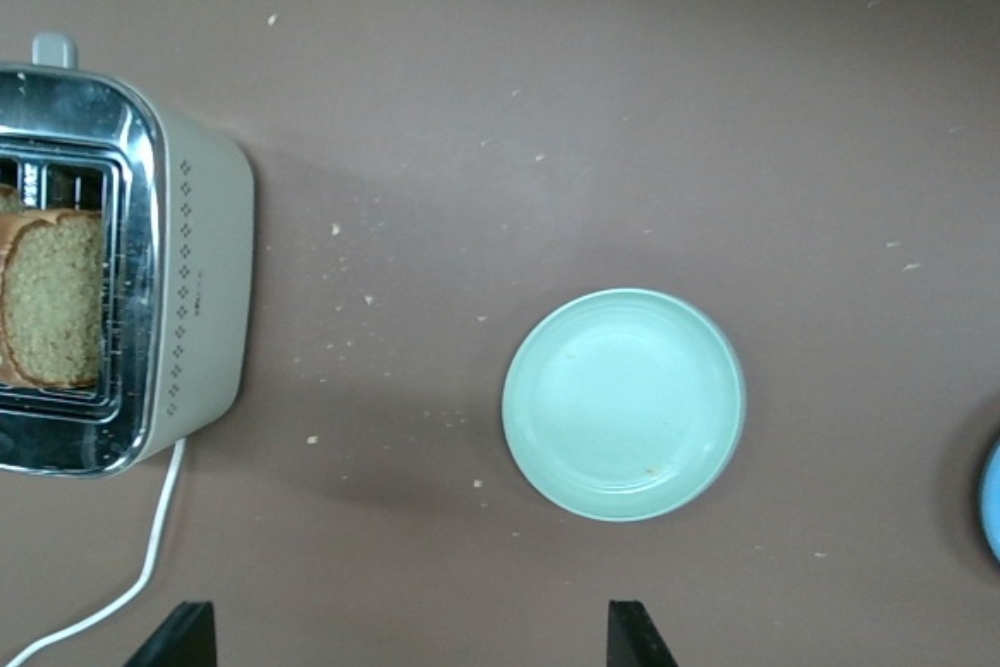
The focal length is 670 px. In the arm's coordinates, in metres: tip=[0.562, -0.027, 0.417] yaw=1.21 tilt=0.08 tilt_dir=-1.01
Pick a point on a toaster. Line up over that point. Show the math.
Toaster: pixel (78, 140)
Spot straight below the gripper: (467, 361)
Gap right in the image ≈ -0.219 m
Gap up in the image ≈ 0.161 m
Image right, in the arm's axes = (cos(yaw), sin(yaw)) = (cos(1.21), sin(1.21)) = (0.353, 0.936)
Image up, in the arm's axes = (-sin(yaw), cos(yaw)) = (-0.936, 0.353)
Move = gap right * image right + gap up * image up = -0.219 * (0.353, 0.936) + 0.161 * (-0.936, 0.353) = (-0.228, -0.148) m
Target = tip + move = (0.562, -0.027) + (-0.228, -0.148) = (0.334, -0.175) m
Distance to move = sqrt((-0.228)^2 + (-0.148)^2) = 0.272 m
Lined up before moving (within 0.02 m)? 0.272 >= 0.02, so no
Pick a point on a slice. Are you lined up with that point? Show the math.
Slice: pixel (40, 257)
Spot straight below the gripper: (467, 361)
Gap right in the image ≈ -0.233 m
Gap up in the image ≈ 0.094 m
Image right, in the arm's axes = (cos(yaw), sin(yaw)) = (cos(1.21), sin(1.21)) = (0.353, 0.936)
Image up, in the arm's axes = (-sin(yaw), cos(yaw)) = (-0.936, 0.353)
Move = gap right * image right + gap up * image up = -0.233 * (0.353, 0.936) + 0.094 * (-0.936, 0.353) = (-0.170, -0.185) m
Target = tip + move = (0.562, -0.027) + (-0.170, -0.185) = (0.392, -0.212) m
Distance to move = sqrt((-0.170)^2 + (-0.185)^2) = 0.251 m
Lined up (within 0.02 m)? 0.251 >= 0.02, so no
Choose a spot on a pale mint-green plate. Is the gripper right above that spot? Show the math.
Pale mint-green plate: pixel (624, 389)
Spot straight below the gripper: (467, 361)
Gap right in the image ≈ 0.134 m
Gap up in the image ≈ -0.024 m
Image right, in the arm's axes = (cos(yaw), sin(yaw)) = (cos(1.21), sin(1.21)) = (0.353, 0.936)
Image up, in the arm's axes = (-sin(yaw), cos(yaw)) = (-0.936, 0.353)
Move = gap right * image right + gap up * image up = 0.134 * (0.353, 0.936) + (-0.024) * (-0.936, 0.353) = (0.070, 0.117) m
Target = tip + move = (0.562, -0.027) + (0.070, 0.117) = (0.632, 0.090) m
Distance to move = sqrt(0.070^2 + 0.117^2) = 0.136 m
Lined up (within 0.02 m)? 0.136 >= 0.02, so no
